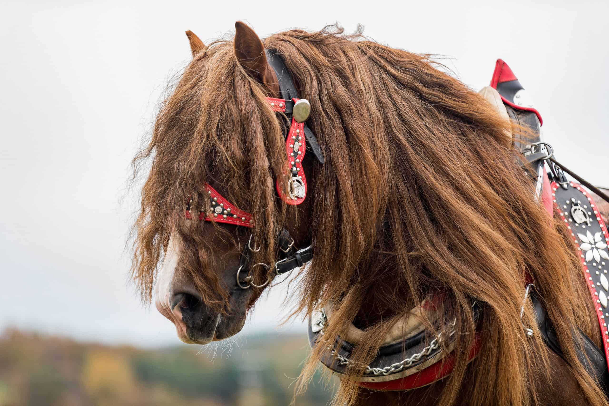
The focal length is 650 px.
Quick check: how far is the metal chain at <390, 368> from the black leather strap at <291, 94>?
Answer: Around 0.58 m.
what is distance of the metal chain to the camera
Answer: Around 1.31 m.
The point at <412, 66> — depth?
Answer: Around 1.45 m.
What's the length of the vector from the point at <412, 66> to the point at <331, 348>?
Answer: Around 0.65 m.
The point at <295, 125> is how far from the point at <244, 127>?
Answer: Around 0.11 m.
